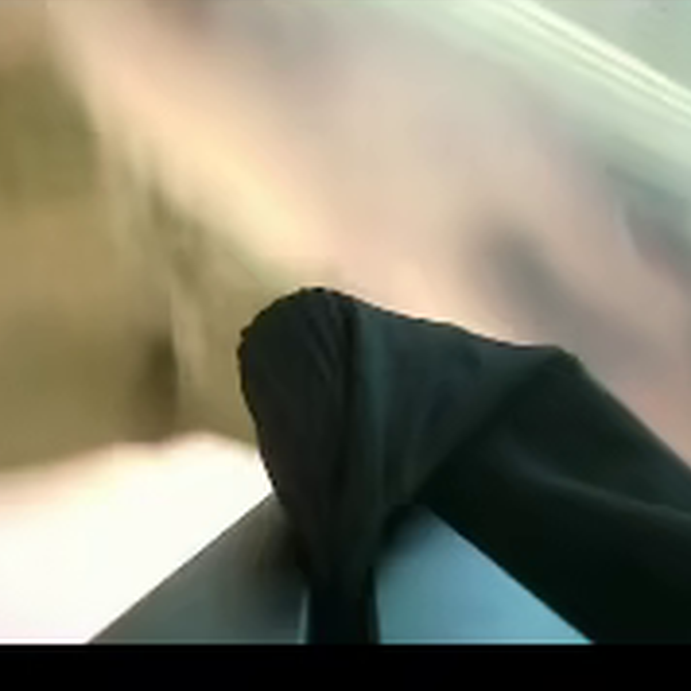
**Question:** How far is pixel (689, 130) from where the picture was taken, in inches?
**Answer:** 38.5 in.

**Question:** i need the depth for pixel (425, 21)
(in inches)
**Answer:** 36.7 in.

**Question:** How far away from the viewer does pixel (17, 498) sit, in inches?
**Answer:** 23.4 in.

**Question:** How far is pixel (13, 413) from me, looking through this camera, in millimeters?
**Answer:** 583 mm.

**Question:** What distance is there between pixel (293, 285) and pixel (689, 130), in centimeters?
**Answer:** 53.1 cm.

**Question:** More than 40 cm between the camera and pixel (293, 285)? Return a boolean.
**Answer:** True

